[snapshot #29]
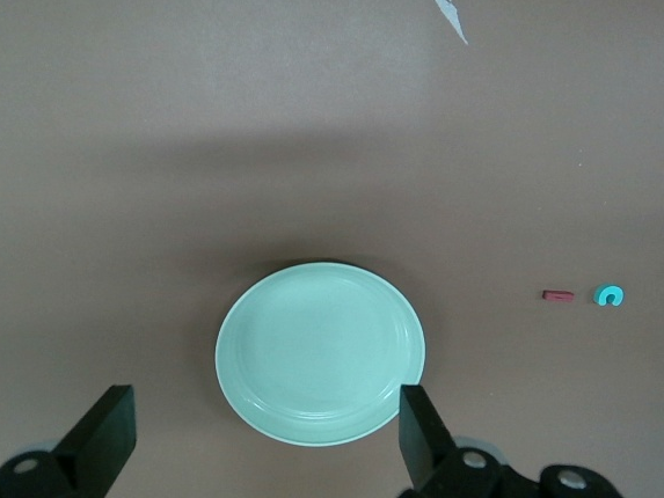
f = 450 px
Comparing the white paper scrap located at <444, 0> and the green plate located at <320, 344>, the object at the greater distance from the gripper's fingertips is the white paper scrap.
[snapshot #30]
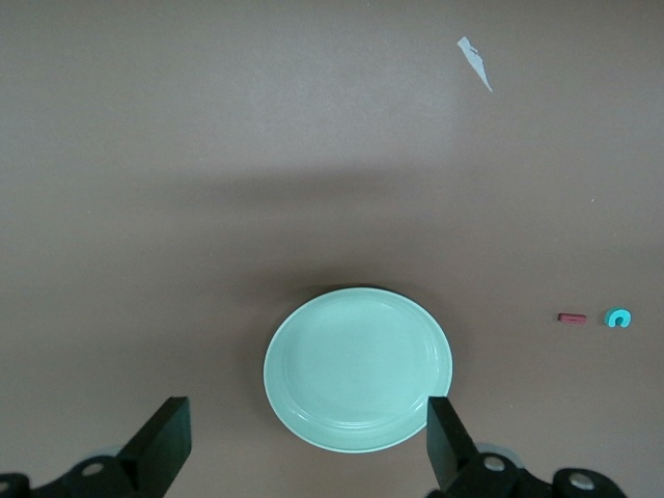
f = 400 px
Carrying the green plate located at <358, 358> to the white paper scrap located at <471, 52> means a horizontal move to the right in the frame.
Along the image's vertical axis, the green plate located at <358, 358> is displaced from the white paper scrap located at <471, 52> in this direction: down.
